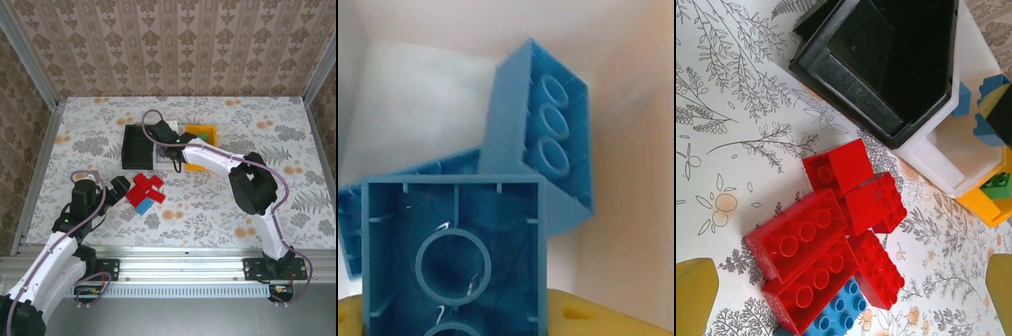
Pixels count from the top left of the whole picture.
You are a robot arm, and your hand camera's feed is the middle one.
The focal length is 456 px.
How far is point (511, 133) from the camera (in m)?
0.136
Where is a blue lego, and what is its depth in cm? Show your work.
Pixel: (454, 283)
Edges: (364, 300), (544, 300)
Apparent size = 544 − 364 = 180 px
Real size ≈ 3.0 cm
Distance from the camera = focal length × real size / apparent size = 456 × 3.0 / 180 = 7.6 cm
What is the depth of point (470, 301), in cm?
7.5
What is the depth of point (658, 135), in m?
0.120
